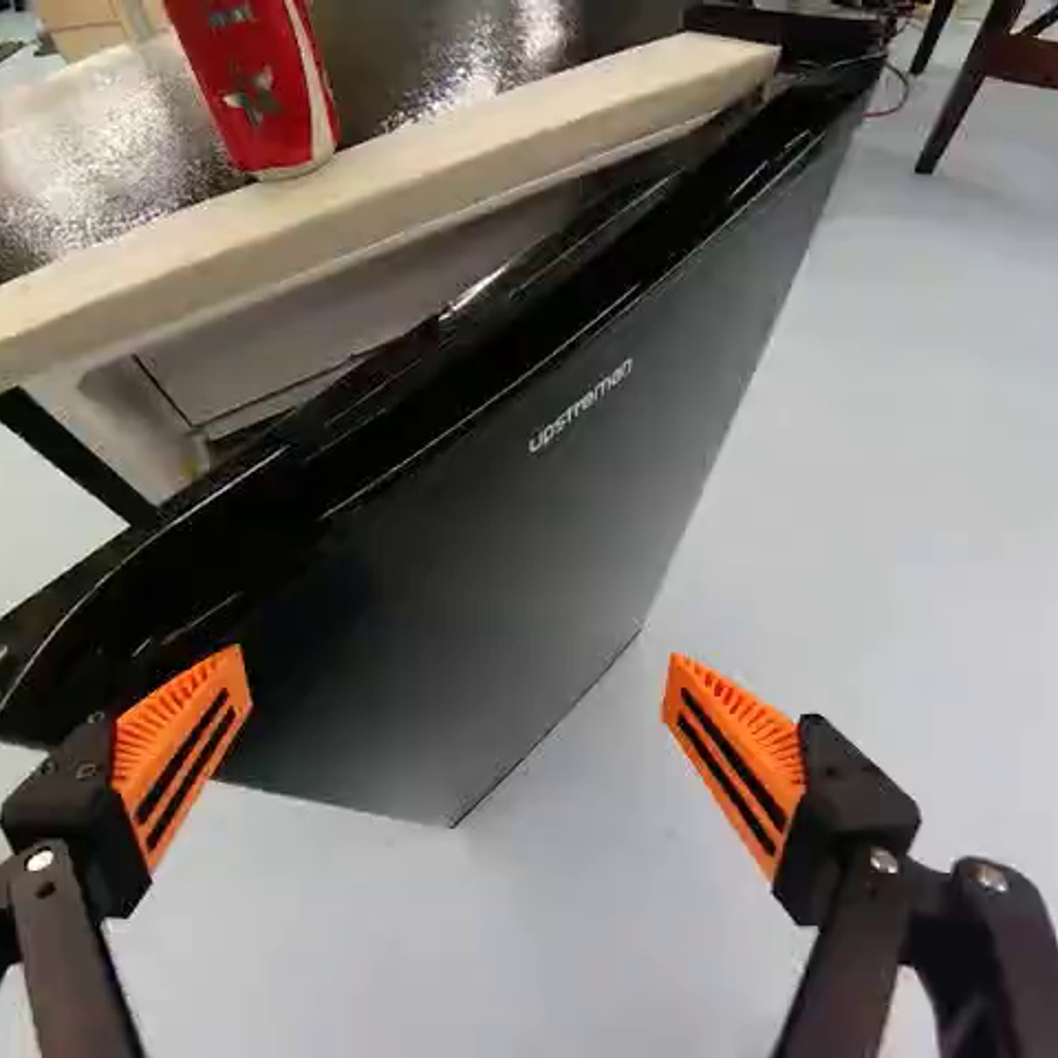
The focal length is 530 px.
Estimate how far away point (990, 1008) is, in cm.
7.9
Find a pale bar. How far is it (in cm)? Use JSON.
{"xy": [395, 197], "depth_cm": 24.6}
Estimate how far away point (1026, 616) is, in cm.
84.7
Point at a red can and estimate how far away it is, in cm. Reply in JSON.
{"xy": [258, 84], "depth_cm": 22.3}
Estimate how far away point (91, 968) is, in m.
0.085
